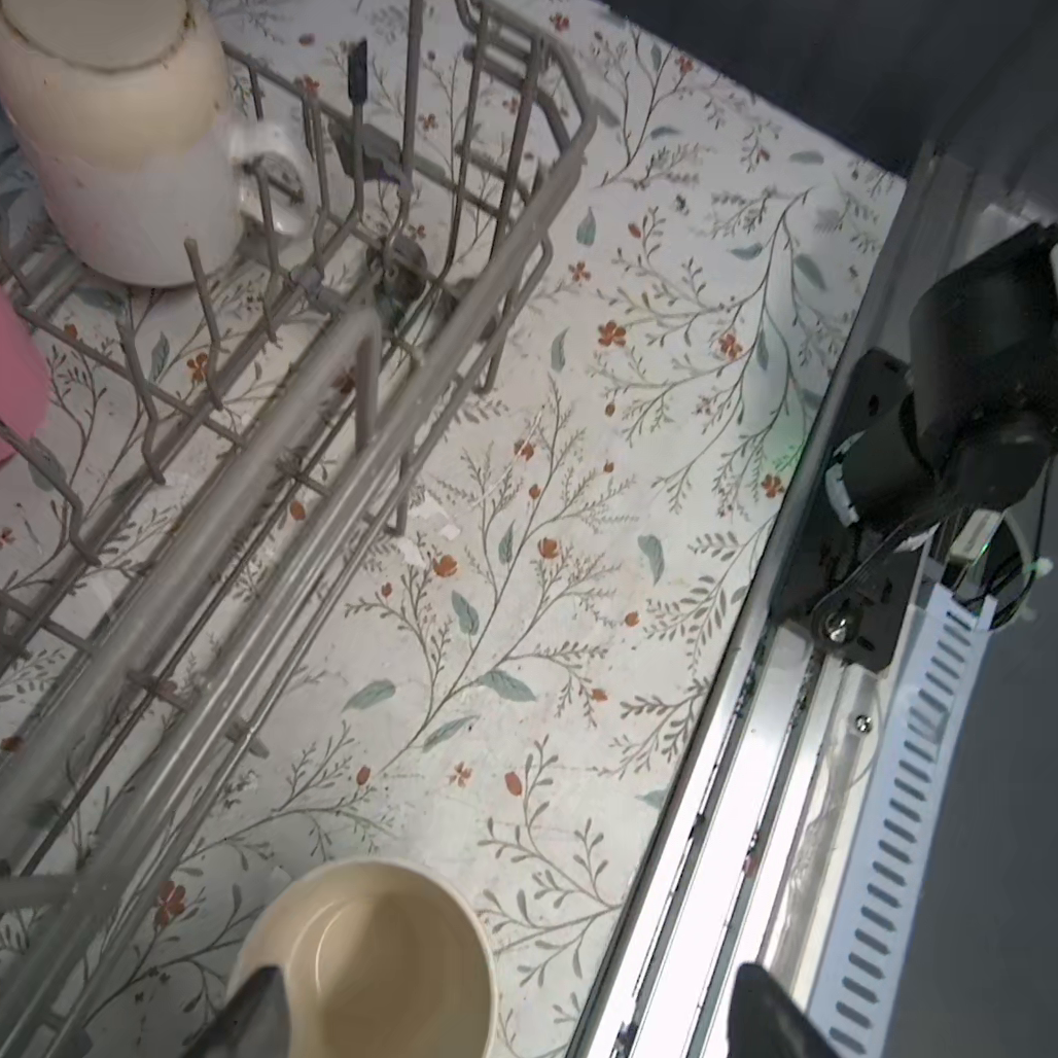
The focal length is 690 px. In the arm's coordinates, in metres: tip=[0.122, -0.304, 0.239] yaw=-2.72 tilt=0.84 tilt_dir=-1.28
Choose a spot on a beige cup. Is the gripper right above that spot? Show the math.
Beige cup: at (372, 937)
Going straight down, the gripper lands at: (423, 933)
Gap right in the picture ≈ -0.021 m
Gap up in the picture ≈ -0.001 m
Picture right, in the arm's axes = (cos(yaw), sin(yaw)) = (cos(-2.72), sin(-2.72)) = (-0.912, -0.409)
Picture up, in the arm's axes = (-sin(yaw), cos(yaw)) = (0.409, -0.912)
Move = gap right * picture right + gap up * picture up = -0.021 * (-0.912, -0.409) + (-0.001) * (0.409, -0.912) = (0.019, 0.010) m
Goal = tip + move = (0.122, -0.304) + (0.019, 0.010) = (0.141, -0.294) m
Distance to move = sqrt(0.019^2 + 0.010^2) = 0.021 m
Lined up (within 0.02 m)? 0.021 >= 0.02, so no
